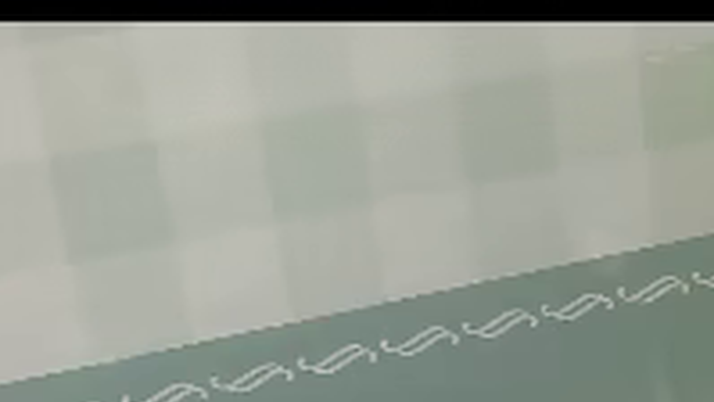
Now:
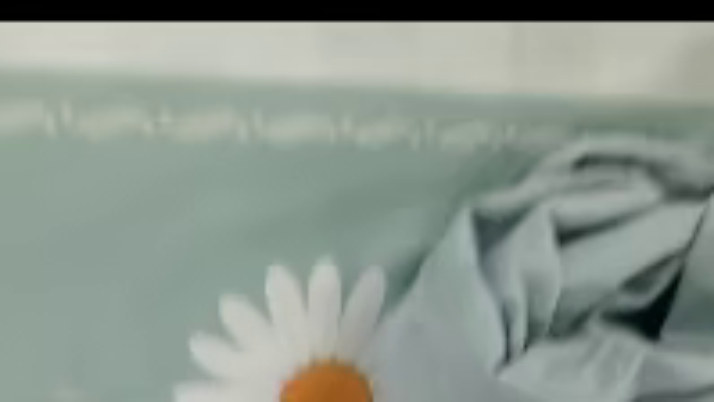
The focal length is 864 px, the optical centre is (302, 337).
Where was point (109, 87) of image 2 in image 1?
out of view
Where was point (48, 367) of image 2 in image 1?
out of view
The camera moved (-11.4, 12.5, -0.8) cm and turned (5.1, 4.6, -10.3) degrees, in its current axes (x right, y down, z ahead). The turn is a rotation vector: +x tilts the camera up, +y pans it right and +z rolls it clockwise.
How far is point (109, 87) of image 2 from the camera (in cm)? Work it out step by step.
In image 1: out of view, so can't triangulate
Estimated depth ≈ 31.0 cm
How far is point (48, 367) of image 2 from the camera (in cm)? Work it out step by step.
In image 1: out of view, so can't triangulate
Estimated depth ≈ 30.9 cm
